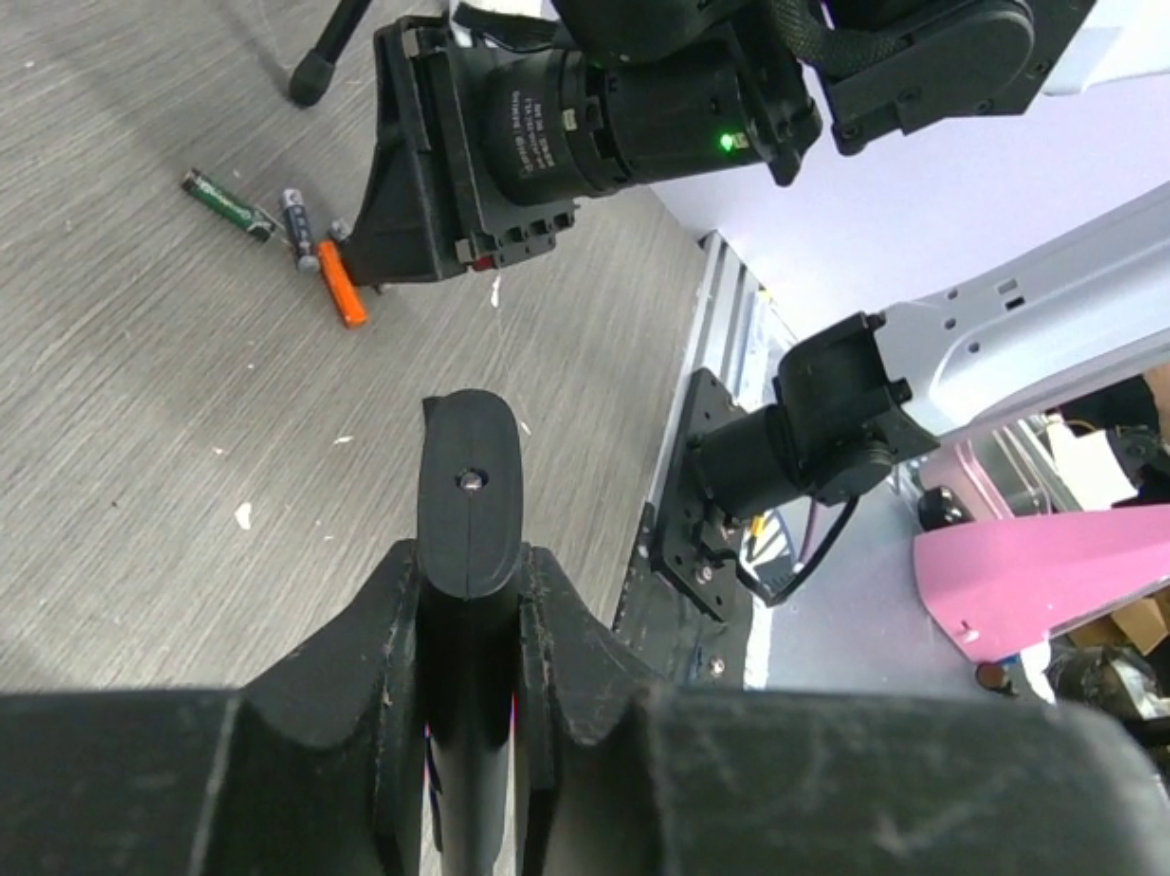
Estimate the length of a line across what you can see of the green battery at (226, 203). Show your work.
Real span ≈ 4.4 cm
Opposite edges: (185, 177), (274, 234)
Span in the image = √((274 − 185)² + (234 − 177)²) = 106 px
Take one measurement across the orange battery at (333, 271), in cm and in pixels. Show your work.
Real span ≈ 4.4 cm
Opposite edges: (320, 241), (358, 324)
Span in the image = √((358 − 320)² + (324 − 241)²) = 91 px
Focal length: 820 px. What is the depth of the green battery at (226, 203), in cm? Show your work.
Depth = focal length × real span ÷ span in the image = 820 × 4.4 ÷ 106 = 34.0 cm
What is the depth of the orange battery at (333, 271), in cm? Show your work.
Depth = focal length × real span ÷ span in the image = 820 × 4.4 ÷ 91 = 39.6 cm
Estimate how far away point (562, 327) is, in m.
0.522
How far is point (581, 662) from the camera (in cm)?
8.7
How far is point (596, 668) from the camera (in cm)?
8.6
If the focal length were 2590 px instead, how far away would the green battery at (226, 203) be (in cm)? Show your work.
Depth = focal length × real span ÷ span in the image = 2590 × 4.4 ÷ 106 = 107.5 cm
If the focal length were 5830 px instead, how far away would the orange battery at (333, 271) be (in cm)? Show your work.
Depth = focal length × real span ÷ span in the image = 5830 × 4.4 ÷ 91 = 281.9 cm
